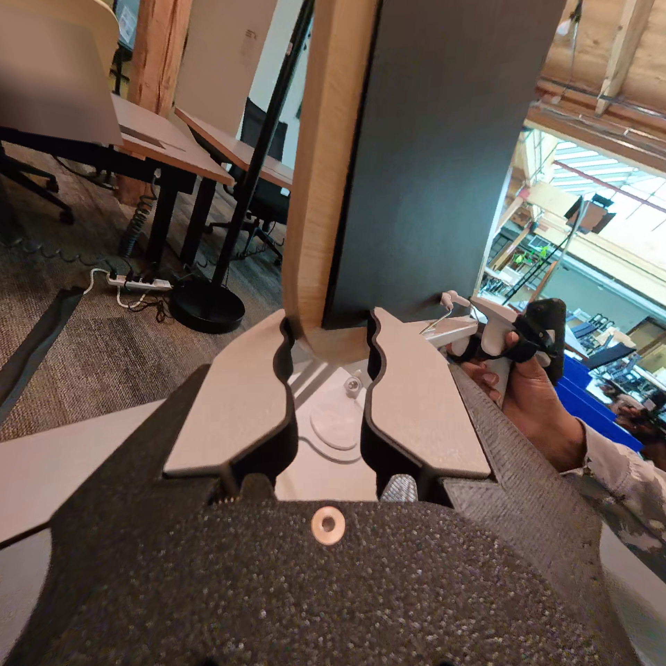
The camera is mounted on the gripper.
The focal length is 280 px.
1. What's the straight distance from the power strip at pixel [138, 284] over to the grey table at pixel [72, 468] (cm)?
Somewhere around 137.6 cm.
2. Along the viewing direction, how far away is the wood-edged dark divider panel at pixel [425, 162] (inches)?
Around 6.2 in.
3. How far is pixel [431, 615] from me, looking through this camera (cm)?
Estimated at 4.0 cm.
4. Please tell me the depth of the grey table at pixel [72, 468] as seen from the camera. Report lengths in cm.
Around 18.9 cm.
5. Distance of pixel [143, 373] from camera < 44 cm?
no
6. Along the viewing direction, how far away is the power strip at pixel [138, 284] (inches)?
51.5 in from the camera.
